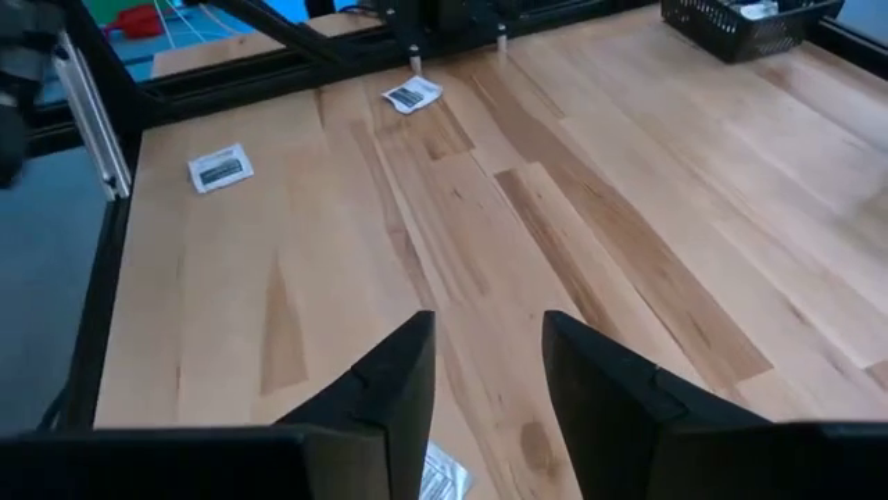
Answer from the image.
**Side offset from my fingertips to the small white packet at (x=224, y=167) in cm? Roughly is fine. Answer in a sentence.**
The sideways correction needed to align the end effector with the small white packet at (x=224, y=167) is 23 cm left.

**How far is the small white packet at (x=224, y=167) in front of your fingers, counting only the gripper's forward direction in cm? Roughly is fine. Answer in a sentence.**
Moving straight along its axis, the tool tip reaches the level of the small white packet at (x=224, y=167) after 33 cm.

